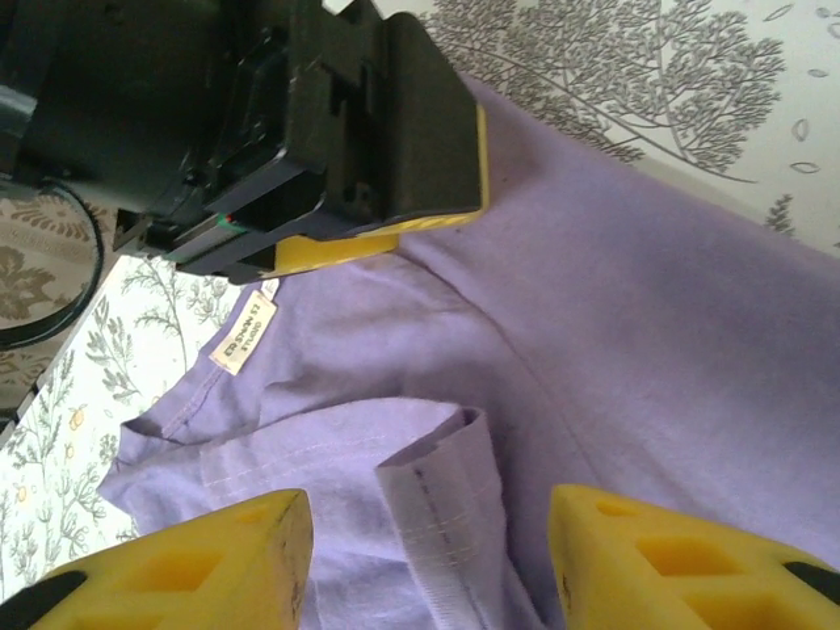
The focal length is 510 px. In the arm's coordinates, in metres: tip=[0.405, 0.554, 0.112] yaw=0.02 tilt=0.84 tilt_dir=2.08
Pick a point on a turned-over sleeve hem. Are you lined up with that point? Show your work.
Turned-over sleeve hem: pixel (440, 499)
Where the gripper would land, going straight down: (554, 485)
Error right in the picture ≈ -0.017 m
Error up in the picture ≈ -0.002 m
Picture right, in the arm's axes = (cos(yaw), sin(yaw)) = (cos(0.02), sin(0.02)) = (1.000, 0.020)
Picture up, in the arm's axes = (-sin(yaw), cos(yaw)) = (-0.020, 1.000)
Move = error right × picture right + error up × picture up = -0.017 × (1.000, 0.020) + (-0.002) × (-0.020, 1.000) = (-0.017, -0.002) m
Target = tip + move = (0.405, 0.554) + (-0.017, -0.002) = (0.388, 0.552) m
Length of the move = √((-0.017)² + (-0.002)²) = 0.017 m
Lined up (within 0.02 m)? 0.017 < 0.02, so yes
